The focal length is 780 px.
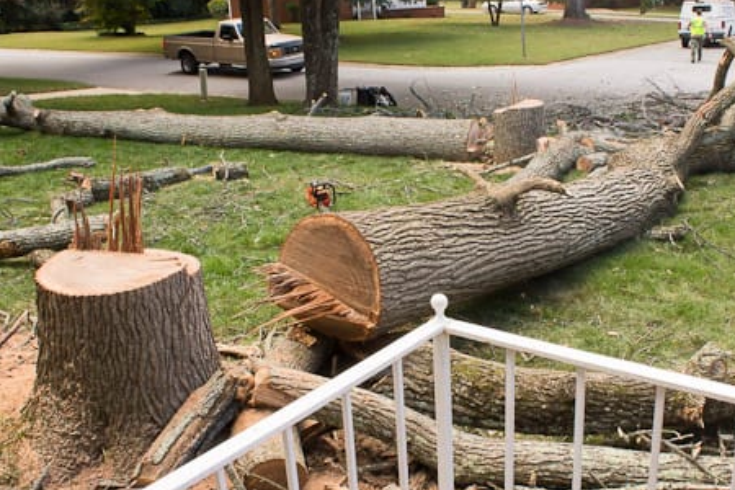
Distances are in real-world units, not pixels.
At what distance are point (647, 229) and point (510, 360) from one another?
220 inches

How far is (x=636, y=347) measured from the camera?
206 inches

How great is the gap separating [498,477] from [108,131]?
10637 mm

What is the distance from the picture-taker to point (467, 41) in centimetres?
3019

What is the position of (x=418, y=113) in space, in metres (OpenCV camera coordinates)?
(0.88, -2.23, 13.36)

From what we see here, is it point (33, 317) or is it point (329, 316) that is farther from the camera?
point (33, 317)

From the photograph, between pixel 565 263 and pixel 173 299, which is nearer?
pixel 173 299

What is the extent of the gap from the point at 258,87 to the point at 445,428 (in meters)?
14.4

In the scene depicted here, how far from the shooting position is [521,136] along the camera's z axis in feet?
32.9

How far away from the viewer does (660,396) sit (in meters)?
2.04

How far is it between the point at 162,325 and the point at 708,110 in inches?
278

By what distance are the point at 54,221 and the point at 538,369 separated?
540 centimetres

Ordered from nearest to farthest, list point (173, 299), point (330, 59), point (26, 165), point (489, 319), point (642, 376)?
1. point (642, 376)
2. point (173, 299)
3. point (489, 319)
4. point (26, 165)
5. point (330, 59)

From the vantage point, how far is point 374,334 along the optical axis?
476 cm

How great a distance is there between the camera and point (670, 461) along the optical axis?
375 centimetres

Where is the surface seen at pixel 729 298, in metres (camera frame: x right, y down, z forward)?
(2.78, 0.41, 5.91)

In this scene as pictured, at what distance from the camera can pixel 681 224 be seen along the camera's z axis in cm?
750

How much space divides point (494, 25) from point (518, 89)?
21332 mm

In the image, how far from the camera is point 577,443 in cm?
224

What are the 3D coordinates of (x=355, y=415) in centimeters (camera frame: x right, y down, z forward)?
(-6, 88, 402)

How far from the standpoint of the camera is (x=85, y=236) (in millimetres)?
4440

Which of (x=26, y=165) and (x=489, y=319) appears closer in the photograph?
(x=489, y=319)

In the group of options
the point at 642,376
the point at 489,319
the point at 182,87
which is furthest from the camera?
the point at 182,87
